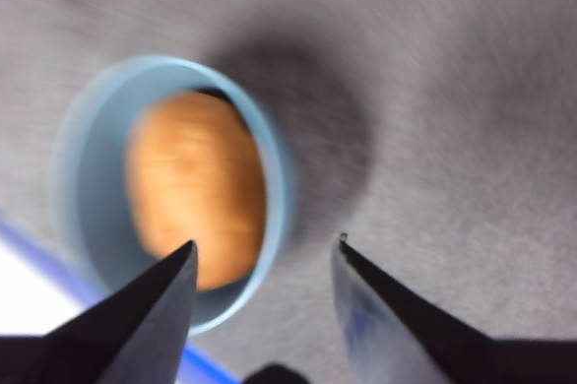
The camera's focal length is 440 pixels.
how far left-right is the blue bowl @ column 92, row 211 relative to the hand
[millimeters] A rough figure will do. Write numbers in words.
Left by ninety-one millimetres.
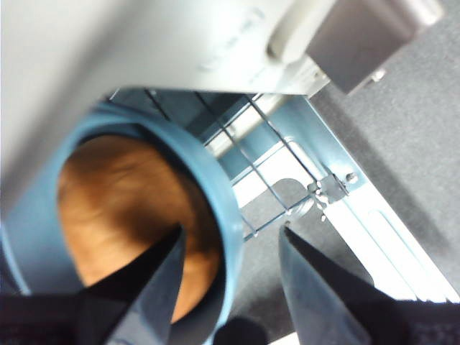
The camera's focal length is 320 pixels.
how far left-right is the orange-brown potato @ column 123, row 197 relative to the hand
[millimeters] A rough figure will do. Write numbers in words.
Left by forty-four millimetres.
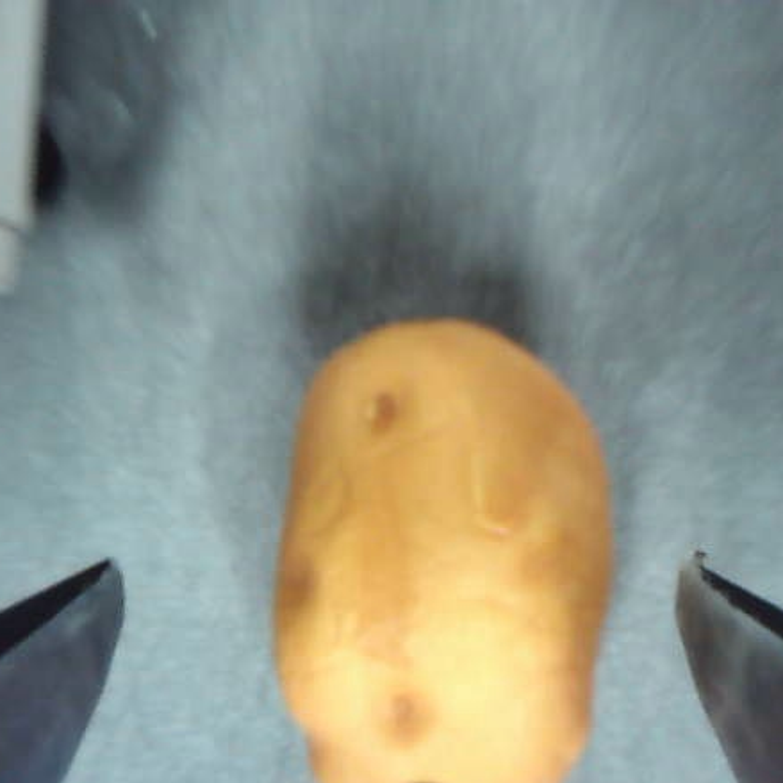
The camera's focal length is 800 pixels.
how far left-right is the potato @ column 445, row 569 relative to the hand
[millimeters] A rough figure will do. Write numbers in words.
Right by five millimetres.
